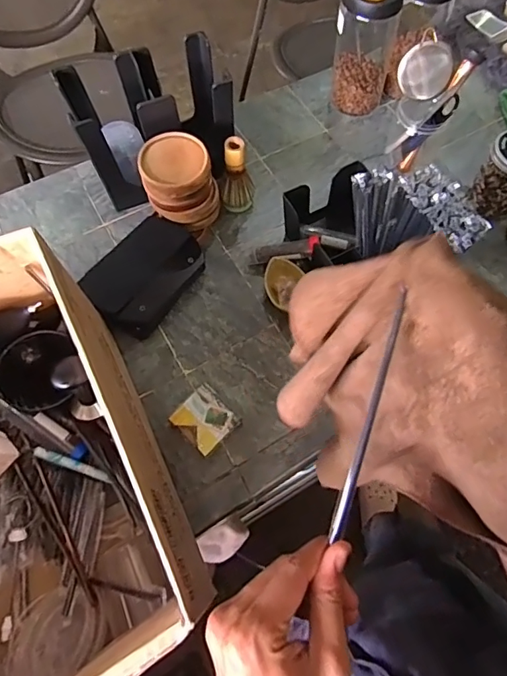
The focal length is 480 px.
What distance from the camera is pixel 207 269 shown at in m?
0.773

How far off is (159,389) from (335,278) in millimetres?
431

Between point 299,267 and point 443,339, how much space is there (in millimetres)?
480

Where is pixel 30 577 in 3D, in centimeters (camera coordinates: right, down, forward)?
(-24.7, 26.2, 60.5)

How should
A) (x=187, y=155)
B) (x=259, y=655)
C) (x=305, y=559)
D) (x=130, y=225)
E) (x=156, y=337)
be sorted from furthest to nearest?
(x=130, y=225)
(x=156, y=337)
(x=187, y=155)
(x=305, y=559)
(x=259, y=655)

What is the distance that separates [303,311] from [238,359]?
36.6 centimetres

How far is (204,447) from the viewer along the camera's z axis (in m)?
0.649

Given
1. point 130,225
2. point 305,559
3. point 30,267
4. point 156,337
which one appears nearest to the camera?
point 305,559

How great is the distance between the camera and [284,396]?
0.442 m

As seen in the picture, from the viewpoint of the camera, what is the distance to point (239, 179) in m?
0.772

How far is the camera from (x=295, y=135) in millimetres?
881

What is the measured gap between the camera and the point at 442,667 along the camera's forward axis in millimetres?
384

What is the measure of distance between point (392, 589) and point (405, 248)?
0.423 m

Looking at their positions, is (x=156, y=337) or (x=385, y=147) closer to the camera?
(x=156, y=337)

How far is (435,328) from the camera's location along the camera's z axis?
0.303 metres

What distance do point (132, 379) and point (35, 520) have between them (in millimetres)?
200

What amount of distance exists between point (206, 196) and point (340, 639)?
0.590 m

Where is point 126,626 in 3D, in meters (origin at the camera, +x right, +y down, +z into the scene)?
(-0.128, 0.294, 0.556)

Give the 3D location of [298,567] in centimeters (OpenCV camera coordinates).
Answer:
(2.9, 13.4, 30.4)

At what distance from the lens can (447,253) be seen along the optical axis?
29.1cm

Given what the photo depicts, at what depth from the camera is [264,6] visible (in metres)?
1.330

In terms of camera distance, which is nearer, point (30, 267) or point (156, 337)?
point (30, 267)

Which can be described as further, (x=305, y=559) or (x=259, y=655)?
(x=305, y=559)
